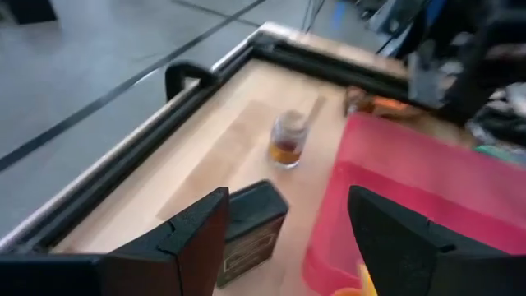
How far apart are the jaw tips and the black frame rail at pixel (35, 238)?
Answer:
22.4 cm
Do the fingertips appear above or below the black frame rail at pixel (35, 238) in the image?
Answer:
above
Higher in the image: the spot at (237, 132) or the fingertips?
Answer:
the spot at (237, 132)
